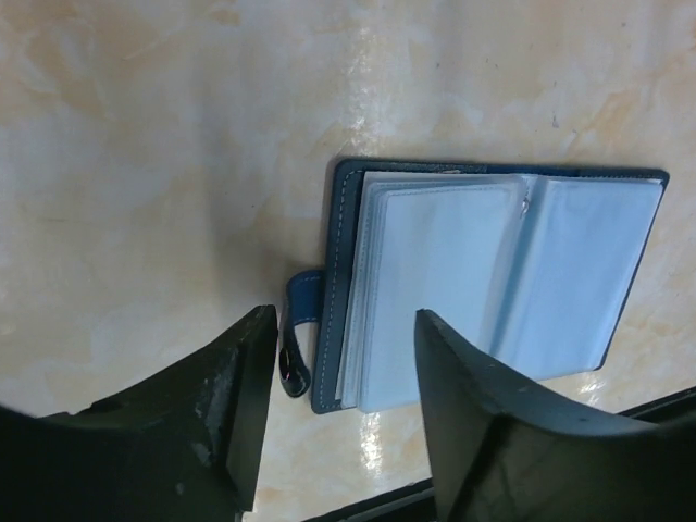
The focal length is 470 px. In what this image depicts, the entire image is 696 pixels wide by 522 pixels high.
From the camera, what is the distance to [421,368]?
5.09 inches

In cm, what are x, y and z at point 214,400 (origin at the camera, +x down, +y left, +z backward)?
(2.4, 2.3, -8.0)

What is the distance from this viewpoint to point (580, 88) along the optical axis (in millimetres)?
176

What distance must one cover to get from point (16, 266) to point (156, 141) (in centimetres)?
5.4

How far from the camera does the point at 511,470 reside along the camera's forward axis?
6.1cm

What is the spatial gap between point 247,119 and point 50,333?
0.090m

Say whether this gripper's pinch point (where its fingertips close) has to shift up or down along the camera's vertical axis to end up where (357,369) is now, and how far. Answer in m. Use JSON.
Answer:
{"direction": "down", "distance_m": 0.023}

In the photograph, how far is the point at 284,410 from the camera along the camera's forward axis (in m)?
0.191

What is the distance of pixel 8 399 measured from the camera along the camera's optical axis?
148 mm

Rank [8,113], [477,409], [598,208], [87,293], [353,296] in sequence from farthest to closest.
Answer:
[598,208] → [353,296] → [87,293] → [8,113] → [477,409]

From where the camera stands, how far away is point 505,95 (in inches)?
6.54

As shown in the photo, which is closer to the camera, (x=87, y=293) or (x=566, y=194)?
(x=87, y=293)

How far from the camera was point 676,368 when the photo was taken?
0.285 metres

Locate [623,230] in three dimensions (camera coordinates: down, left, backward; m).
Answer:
(-0.013, -0.119, -0.203)

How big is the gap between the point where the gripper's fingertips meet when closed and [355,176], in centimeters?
4.8

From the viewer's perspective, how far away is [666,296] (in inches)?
9.87

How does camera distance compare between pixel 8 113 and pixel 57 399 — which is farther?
pixel 57 399

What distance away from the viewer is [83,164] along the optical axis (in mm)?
128

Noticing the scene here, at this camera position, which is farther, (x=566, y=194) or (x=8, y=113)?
(x=566, y=194)

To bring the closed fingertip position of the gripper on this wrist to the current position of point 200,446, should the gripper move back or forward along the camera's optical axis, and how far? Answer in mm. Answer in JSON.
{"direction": "back", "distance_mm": 76}

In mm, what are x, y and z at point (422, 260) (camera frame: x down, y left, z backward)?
(0, -27, -172)

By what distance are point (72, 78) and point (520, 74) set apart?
0.140 metres

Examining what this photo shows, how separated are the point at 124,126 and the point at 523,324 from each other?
17.1cm

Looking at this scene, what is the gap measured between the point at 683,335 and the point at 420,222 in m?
0.208

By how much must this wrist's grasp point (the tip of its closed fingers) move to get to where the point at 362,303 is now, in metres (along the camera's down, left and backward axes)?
(-0.004, -0.007, -0.024)

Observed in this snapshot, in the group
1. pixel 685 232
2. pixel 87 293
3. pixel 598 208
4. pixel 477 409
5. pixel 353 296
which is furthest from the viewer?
pixel 685 232

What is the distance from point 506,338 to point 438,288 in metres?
0.048
